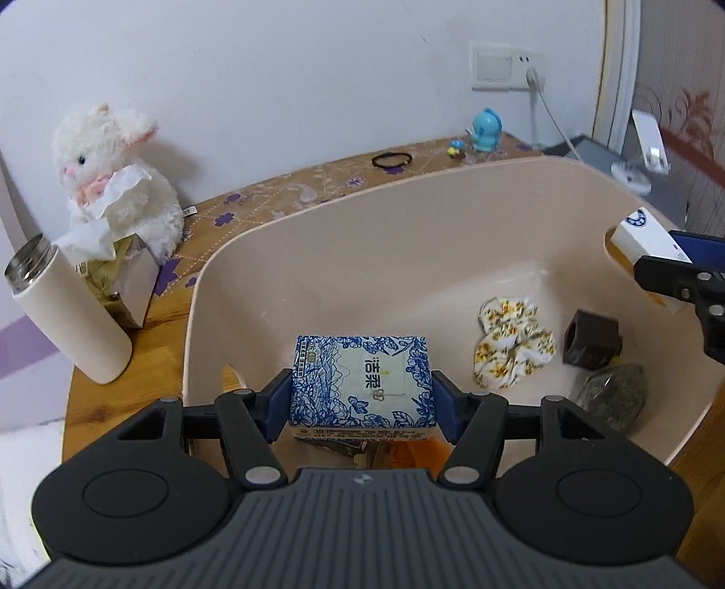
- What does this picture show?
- A black gripper holds a blue and white patterned box over a large beige bin with a few small items in it, on a wooden table with a white stuffed animal and a pale bottle to the left.
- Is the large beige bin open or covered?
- Open at the top
- Guess how far the beige bin @ (316,217) is from the lens. Answer in mm.
- 196 mm
